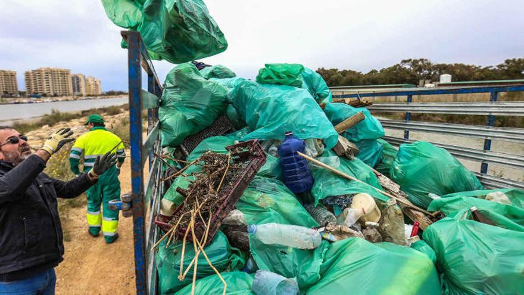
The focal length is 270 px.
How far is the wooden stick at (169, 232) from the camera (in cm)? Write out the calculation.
Edge pixels: (154, 221), (190, 221)
Real span ≈ 21.9 cm
Apparent span = 190 - 154 = 36 px
Distance from the camera = focal length · real span / apparent span = 270 · 21.9 / 36 = 164.2 cm
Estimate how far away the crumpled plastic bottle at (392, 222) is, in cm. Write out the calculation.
Edge pixels: (392, 198), (397, 244)
Real span ≈ 34.8 cm
Apparent span = √((397 - 392)² + (244 - 198)²) = 46 px
Distance from the camera = focal length · real span / apparent span = 270 · 34.8 / 46 = 204.3 cm
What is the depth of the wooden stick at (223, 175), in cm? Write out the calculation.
Edge pixels: (230, 152), (218, 192)
Real span ≈ 31.6 cm
Apparent span = √((230 - 218)² + (192 - 152)²) = 42 px
Distance from the camera = focal length · real span / apparent span = 270 · 31.6 / 42 = 203.1 cm
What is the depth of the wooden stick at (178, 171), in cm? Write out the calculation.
Edge pixels: (162, 178), (196, 162)
Real span ≈ 31.2 cm
Apparent span = √((196 - 162)² + (178 - 162)²) = 38 px
Distance from the camera = focal length · real span / apparent span = 270 · 31.2 / 38 = 221.7 cm
